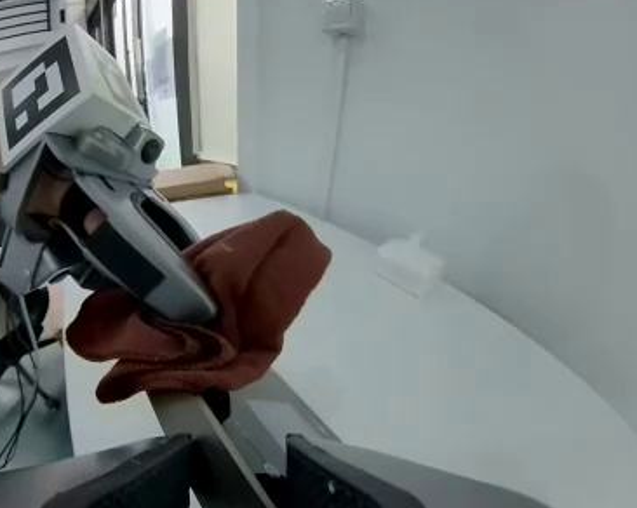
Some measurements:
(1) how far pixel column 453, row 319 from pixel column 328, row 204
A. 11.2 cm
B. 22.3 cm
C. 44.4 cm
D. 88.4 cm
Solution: C
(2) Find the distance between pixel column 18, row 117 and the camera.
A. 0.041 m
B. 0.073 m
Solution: B
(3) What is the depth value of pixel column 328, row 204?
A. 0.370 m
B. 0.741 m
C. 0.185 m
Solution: B
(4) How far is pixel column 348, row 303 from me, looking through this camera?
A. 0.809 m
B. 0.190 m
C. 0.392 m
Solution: C
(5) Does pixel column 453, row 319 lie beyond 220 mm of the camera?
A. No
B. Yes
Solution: B
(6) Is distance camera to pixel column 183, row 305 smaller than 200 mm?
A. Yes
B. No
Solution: A
